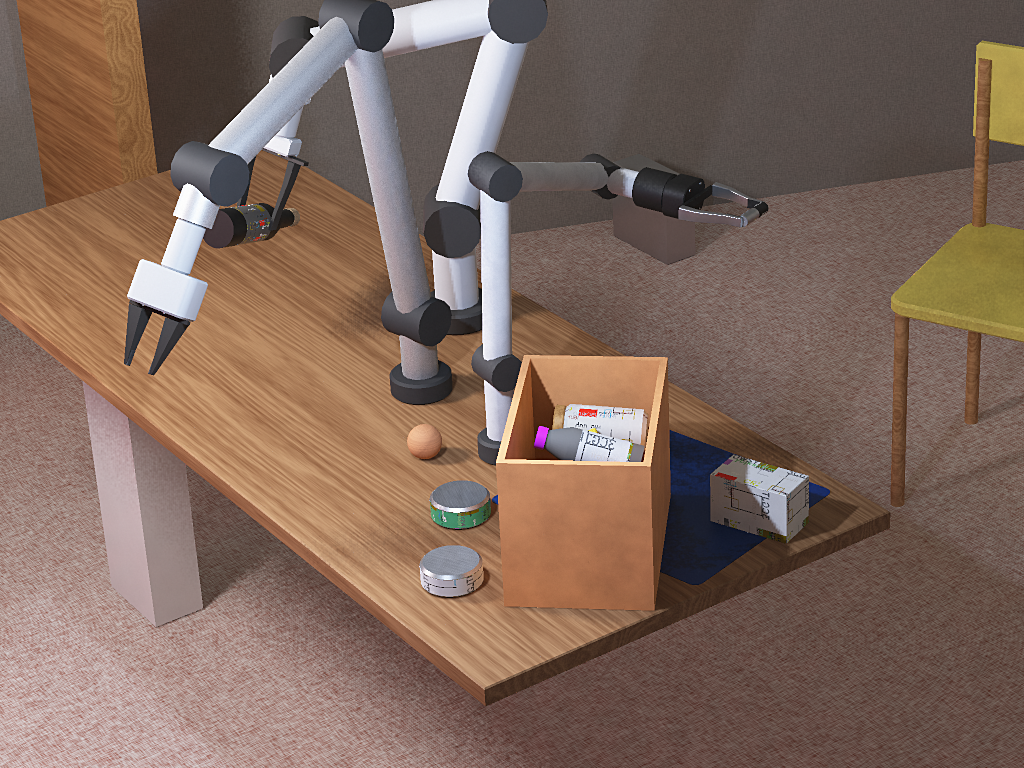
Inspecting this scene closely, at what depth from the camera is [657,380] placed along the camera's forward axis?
354.3 cm

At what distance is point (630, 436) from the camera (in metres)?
3.55

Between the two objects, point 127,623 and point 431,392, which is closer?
point 431,392

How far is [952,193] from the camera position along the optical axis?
6.57 m

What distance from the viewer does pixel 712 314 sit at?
6041mm

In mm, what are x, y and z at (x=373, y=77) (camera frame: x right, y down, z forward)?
(-196, -434, 3694)

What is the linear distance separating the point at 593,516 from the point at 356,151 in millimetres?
3025

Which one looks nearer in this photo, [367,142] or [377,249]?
[367,142]

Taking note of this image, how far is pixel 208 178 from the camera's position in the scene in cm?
349.3

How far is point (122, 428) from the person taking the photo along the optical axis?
4.81 meters

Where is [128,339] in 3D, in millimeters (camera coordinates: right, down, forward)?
(-521, -60, 3548)

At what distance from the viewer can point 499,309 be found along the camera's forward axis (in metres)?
3.70

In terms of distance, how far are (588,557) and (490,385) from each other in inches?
16.78

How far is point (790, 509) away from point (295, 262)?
1221 millimetres

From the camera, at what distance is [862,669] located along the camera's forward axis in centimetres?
475.3

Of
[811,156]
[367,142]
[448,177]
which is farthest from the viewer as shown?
[811,156]

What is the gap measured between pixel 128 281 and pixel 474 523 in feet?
3.40

